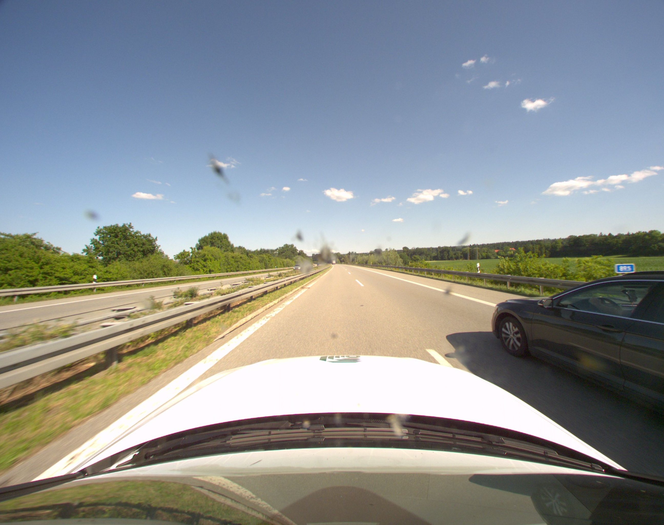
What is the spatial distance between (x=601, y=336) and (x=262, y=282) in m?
11.1

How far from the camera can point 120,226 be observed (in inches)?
1455

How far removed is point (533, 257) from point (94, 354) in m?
20.3

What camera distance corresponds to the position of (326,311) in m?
7.97

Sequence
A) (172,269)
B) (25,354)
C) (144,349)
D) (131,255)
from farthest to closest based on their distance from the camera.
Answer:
(131,255)
(172,269)
(144,349)
(25,354)

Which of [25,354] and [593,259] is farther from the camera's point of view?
[593,259]

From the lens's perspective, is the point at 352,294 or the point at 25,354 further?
the point at 352,294

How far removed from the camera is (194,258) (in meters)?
37.7

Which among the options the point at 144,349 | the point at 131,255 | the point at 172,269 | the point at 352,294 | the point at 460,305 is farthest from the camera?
the point at 131,255

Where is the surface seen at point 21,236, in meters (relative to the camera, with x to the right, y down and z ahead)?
(-36.89, -2.77, 29.03)

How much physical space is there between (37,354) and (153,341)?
2.55m

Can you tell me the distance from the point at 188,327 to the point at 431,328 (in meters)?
5.57

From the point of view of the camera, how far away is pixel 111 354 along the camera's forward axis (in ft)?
12.5

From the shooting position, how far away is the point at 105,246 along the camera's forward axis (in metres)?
35.0

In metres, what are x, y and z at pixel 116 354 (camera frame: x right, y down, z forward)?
(-3.40, 1.41, 3.83)

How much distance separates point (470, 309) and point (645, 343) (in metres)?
5.74

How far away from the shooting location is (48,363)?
2633 mm

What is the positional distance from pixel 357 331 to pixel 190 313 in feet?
11.7

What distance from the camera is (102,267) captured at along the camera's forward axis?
20.3 m

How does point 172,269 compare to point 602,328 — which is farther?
point 172,269

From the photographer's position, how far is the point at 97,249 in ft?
117

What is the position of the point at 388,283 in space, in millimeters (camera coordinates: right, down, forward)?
(3650, 1537, 17481)

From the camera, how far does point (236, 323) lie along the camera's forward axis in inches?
248
